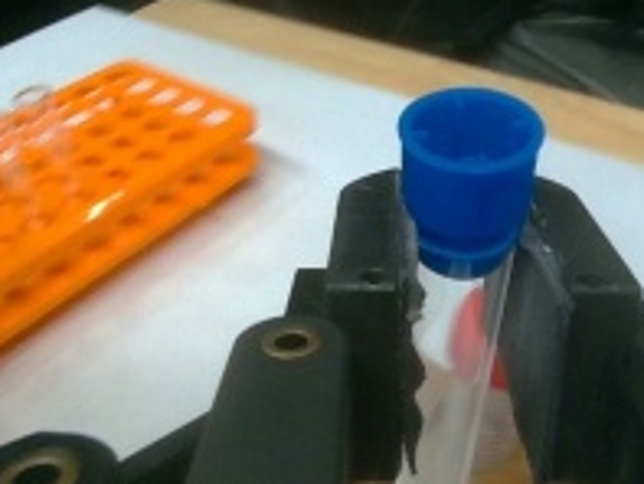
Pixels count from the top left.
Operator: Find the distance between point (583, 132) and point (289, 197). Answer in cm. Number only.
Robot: 21.2
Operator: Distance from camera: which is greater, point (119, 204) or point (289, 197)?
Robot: point (289, 197)
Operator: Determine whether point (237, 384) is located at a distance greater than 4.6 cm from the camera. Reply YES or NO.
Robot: YES
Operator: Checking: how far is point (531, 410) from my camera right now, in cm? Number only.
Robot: 8.3
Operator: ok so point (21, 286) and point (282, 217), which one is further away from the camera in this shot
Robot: point (282, 217)
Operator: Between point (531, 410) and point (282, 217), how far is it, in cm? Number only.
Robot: 32.4
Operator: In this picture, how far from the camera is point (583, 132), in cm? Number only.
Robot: 47.2
